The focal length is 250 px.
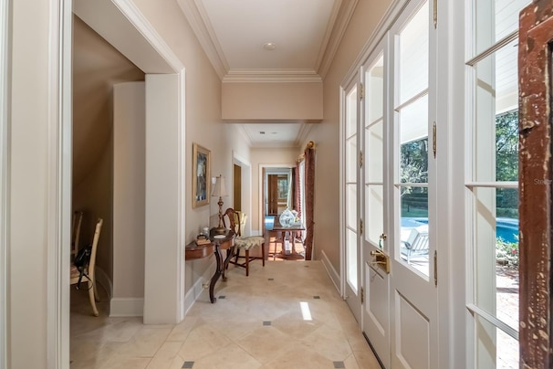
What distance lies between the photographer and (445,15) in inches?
40.2

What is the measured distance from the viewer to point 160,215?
2.26m

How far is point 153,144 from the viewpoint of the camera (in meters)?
2.25

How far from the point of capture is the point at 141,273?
2.44 meters

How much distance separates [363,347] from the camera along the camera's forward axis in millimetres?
1937

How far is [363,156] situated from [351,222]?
814mm

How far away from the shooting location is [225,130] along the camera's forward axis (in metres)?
4.47

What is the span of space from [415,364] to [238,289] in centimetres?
213

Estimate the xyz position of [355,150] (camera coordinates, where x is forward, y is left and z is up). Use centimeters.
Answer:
(252, -79, 35)

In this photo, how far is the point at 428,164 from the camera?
1.19 meters

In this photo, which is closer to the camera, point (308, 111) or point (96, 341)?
point (96, 341)

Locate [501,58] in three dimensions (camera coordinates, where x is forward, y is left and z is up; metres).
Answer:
(0.83, -0.74, 0.42)

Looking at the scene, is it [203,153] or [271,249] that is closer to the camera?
[203,153]

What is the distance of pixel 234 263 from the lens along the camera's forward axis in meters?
3.82

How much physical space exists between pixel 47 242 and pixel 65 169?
285mm

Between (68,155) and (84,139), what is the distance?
237 cm

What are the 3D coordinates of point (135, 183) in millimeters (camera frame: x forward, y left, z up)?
(2439, 1381, 16)

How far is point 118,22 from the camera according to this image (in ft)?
4.88

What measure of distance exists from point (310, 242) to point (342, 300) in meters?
2.26

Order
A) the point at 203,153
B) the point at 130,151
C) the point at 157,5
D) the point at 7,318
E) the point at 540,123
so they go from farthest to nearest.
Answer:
the point at 203,153
the point at 130,151
the point at 157,5
the point at 7,318
the point at 540,123

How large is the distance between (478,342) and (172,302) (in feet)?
7.27

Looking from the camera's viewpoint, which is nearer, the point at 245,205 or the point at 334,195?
the point at 334,195

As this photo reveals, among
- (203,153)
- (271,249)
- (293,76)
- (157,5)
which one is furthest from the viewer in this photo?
(271,249)
